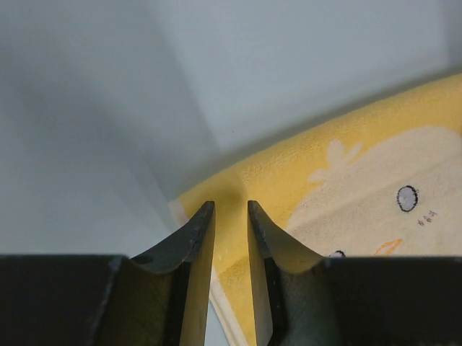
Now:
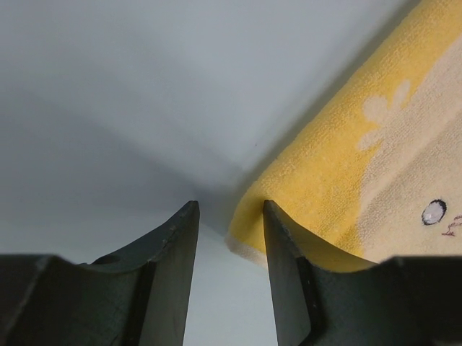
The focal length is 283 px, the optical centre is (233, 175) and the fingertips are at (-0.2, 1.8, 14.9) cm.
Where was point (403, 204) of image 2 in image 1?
[318, 241]
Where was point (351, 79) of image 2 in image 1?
[328, 122]
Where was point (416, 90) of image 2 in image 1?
[361, 156]
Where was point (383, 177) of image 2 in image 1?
[312, 211]
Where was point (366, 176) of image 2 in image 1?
[301, 204]
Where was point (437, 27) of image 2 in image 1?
[390, 118]
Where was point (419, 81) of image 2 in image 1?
[365, 149]
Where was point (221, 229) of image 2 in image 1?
[168, 193]
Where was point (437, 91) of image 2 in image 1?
[372, 165]
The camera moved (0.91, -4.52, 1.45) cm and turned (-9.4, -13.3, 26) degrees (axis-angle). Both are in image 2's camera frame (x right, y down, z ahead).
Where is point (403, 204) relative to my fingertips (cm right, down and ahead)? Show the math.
Same point in image 1: (318, 241)
Lens distortion: small
With the camera's turn undone = (318, 241) rotated by (9.4, 13.3, -26) degrees = (405, 136)
Disparity in y = 136 - 204 = -68 px
Pixels from centre = 136 - 175 = -39 px
Depth = (focal length * move down - pixels from centre * move ahead) / disparity = (283 * (-4.52) - (-39) * 1.45) / (-68) = (-1279.16 - (-56.55)) / (-68) = -1222.61 / (-68) = 18.0 cm
Right of the camera ~ 11.0 cm
Down from the camera ~ 1.9 cm
Offset = (right, down, depth) - fingertips = (11.0, 1.9, 18.0) - (-0.2, 1.8, 14.9) = (11.2, 0.1, 3.1) cm
Between the fingers? no
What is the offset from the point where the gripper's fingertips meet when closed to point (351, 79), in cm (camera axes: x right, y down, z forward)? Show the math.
Same point in image 1: (328, 122)
Lens distortion: small
With the camera's turn undone = (328, 122) rotated by (9.4, 13.3, -26) degrees = (363, 5)
Disparity in y = 5 - 79 = -74 px
Pixels from centre = 5 - 175 = -170 px
Depth = (focal length * move down - pixels from centre * move ahead) / disparity = (283 * (-4.52) - (-170) * 1.45) / (-74) = (-1279.16 - (-246.5)) / (-74) = -1032.66 / (-74) = 14.0 cm
Right of the camera = (x - centre x) * depth / focal length = (351 - 233) * 14.0 / 283 = 5.8 cm
Down from the camera = (y - centre y) * depth / focal length = (79 - 175) * 14.0 / 283 = -4.7 cm
Offset = (right, down, depth) - fingertips = (5.8, -4.7, 14.0) - (-0.2, 1.8, 14.9) = (6.0, -6.5, -0.9) cm
Between the fingers? no
